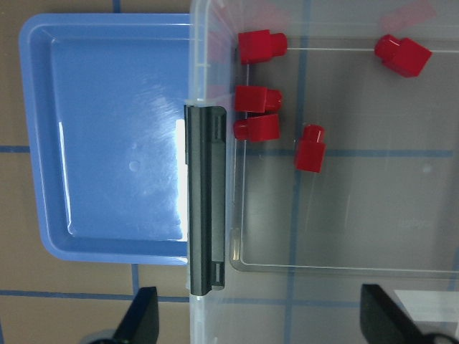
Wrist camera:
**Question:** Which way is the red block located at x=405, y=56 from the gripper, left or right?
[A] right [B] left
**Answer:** A

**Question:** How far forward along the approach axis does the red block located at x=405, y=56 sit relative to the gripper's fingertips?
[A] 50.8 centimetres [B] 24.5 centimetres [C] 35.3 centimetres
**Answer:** B

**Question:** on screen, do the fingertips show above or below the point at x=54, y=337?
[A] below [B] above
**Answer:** B

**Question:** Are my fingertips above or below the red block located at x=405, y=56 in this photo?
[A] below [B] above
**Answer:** A

